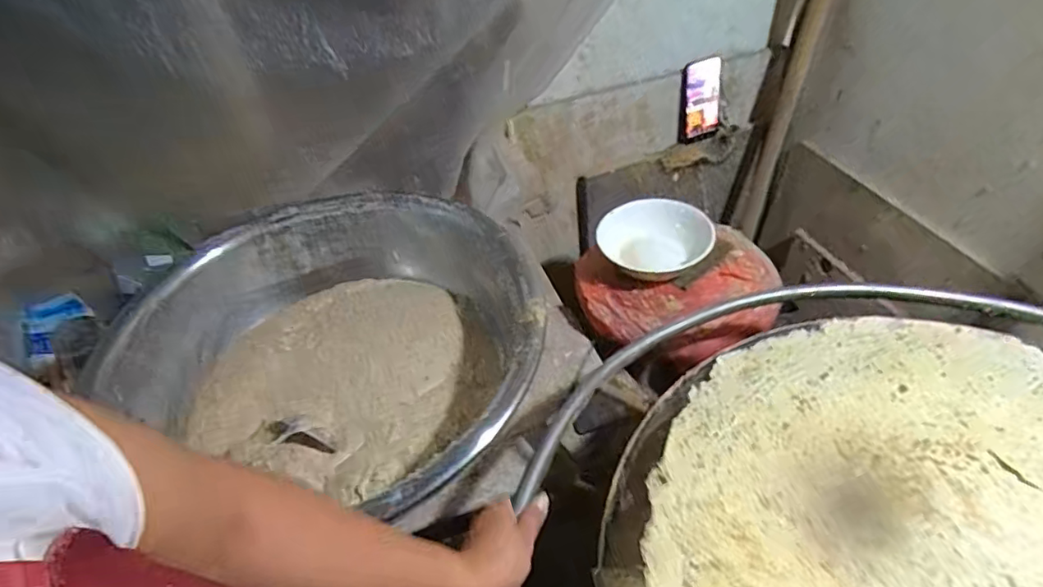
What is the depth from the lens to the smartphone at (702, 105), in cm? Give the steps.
Edges: (703, 58), (697, 140)
Real size parallel to the image plane: about 16.4 cm
Apparent size = sqrt((703 - 697)^2 + (140 - 58)^2) = 82 px
Focal length: about 570 px
Depth = focal length * real size / apparent size = 570 * 16.4 / 82 = 114.0 cm
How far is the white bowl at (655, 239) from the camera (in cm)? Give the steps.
Edges: (595, 239), (716, 239)
Real size parallel to the image plane: about 20.2 cm
Apparent size = 716 - 595 = 121 px
Depth = focal length * real size / apparent size = 570 * 20.2 / 121 = 95.2 cm
